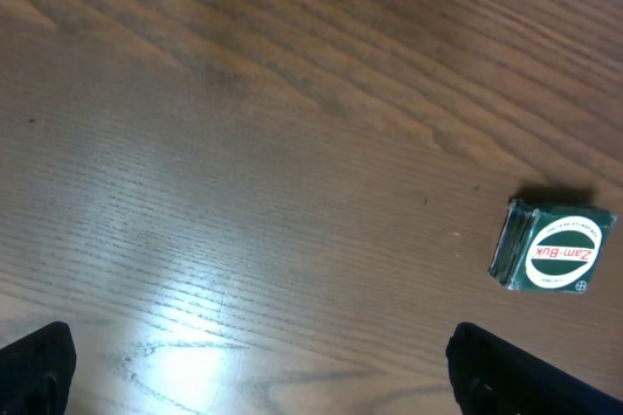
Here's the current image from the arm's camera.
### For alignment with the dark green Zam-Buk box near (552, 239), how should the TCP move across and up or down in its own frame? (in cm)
Right 20.3 centimeters, then down 5.8 centimeters.

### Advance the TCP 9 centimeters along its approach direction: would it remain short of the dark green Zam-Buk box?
Yes.

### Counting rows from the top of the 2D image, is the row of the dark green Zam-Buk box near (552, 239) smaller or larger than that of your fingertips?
Smaller.

